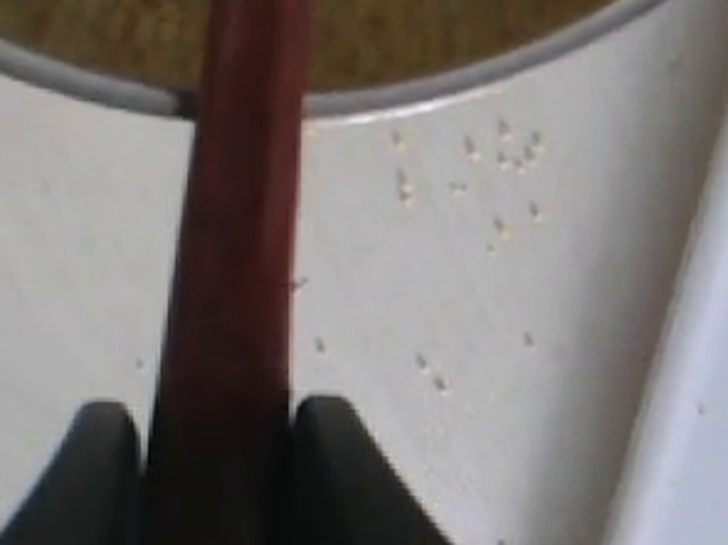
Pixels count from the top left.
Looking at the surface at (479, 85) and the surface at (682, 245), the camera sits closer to the surface at (479, 85).
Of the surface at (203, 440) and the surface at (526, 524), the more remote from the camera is the surface at (526, 524).
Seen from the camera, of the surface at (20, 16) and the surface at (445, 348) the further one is the surface at (445, 348).
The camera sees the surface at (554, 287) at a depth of 9 inches.
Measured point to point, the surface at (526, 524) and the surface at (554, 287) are 2 inches apart.
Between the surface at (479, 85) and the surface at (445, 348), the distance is 4 inches.
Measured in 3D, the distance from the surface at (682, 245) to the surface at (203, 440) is 6 inches.
